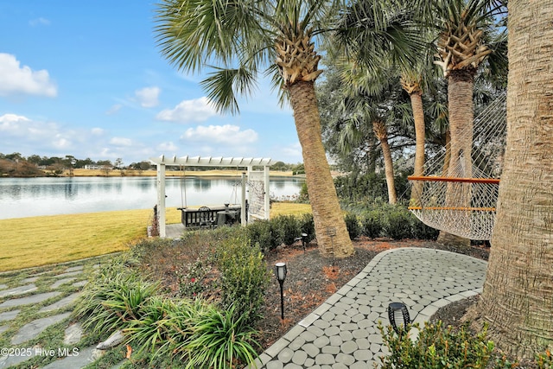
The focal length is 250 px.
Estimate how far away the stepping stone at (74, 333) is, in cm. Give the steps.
Opposite edges: (73, 323), (73, 344)
Real size ~ 22.4 cm
Size in pixels = 344 - 323 = 21 px
Depth = focal length * real size / size in pixels = 250 * 22.4 / 21 = 266.7 cm
